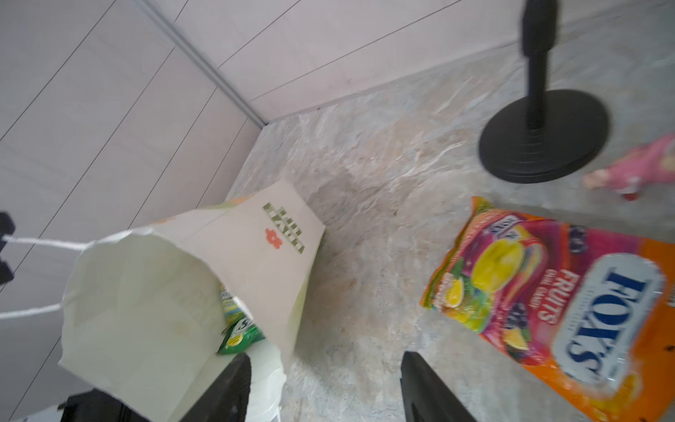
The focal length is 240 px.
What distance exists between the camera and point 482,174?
1.050ft

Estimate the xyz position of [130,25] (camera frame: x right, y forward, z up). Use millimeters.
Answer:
(-524, 616, 438)

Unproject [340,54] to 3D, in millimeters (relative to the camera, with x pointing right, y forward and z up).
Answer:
(4, 556, 321)

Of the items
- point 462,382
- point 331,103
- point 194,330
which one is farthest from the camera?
point 331,103

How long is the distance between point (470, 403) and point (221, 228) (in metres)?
0.274

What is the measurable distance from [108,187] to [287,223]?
592 mm

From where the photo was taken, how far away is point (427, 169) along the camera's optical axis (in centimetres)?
37.0

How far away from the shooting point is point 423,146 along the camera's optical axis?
0.397 m

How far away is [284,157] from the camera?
65.2 cm

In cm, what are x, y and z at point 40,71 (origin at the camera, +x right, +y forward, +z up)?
(-64.3, 51.0, 28.6)

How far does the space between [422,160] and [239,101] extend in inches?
26.88

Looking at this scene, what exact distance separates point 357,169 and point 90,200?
0.661m

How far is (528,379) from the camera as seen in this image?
8.09 inches

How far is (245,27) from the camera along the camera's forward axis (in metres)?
0.589

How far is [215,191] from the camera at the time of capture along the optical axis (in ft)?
2.586

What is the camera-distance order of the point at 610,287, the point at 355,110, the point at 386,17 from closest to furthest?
the point at 610,287 → the point at 386,17 → the point at 355,110

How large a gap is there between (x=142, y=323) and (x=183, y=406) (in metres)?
0.105

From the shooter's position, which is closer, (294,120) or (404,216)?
(404,216)

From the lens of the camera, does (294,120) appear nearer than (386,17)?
No

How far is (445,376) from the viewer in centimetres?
23.6

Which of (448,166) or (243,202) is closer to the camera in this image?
(243,202)

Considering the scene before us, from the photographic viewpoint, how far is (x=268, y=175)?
25.83 inches

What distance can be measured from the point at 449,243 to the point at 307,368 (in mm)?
245
